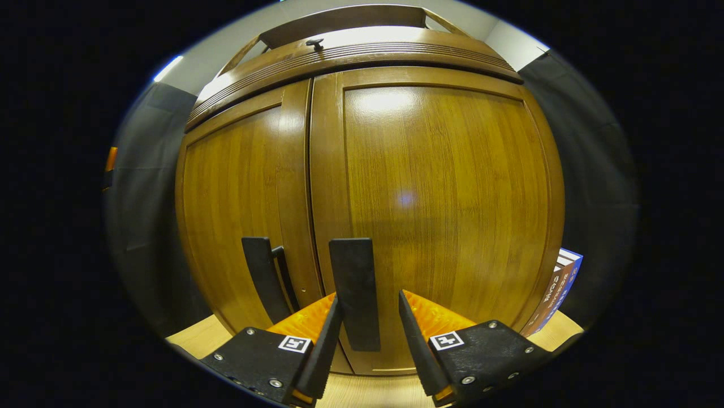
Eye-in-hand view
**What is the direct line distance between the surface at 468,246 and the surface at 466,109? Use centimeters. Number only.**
14.7

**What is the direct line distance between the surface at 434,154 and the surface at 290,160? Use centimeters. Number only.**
12.9

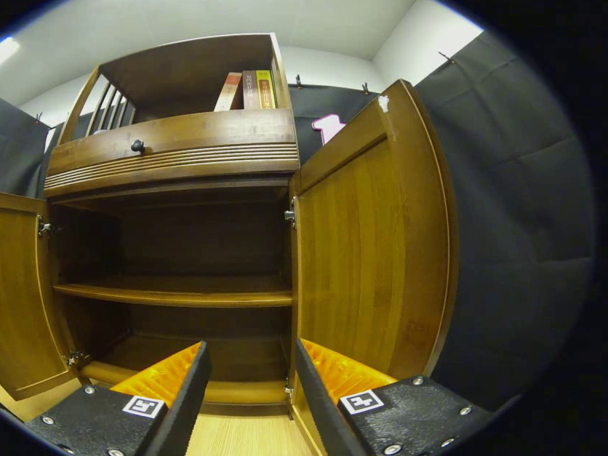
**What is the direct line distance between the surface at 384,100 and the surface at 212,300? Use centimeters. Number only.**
36.9

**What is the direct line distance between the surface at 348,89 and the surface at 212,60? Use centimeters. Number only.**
77.2

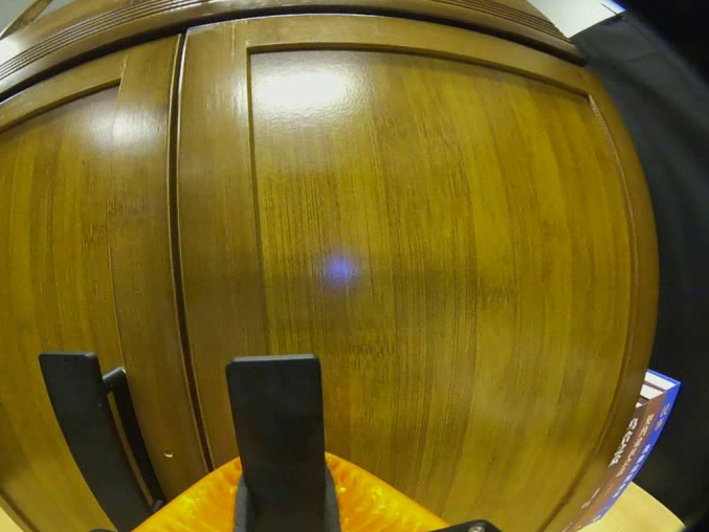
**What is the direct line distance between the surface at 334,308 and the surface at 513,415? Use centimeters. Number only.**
12.2

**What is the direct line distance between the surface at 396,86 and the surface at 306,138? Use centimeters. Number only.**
5.7

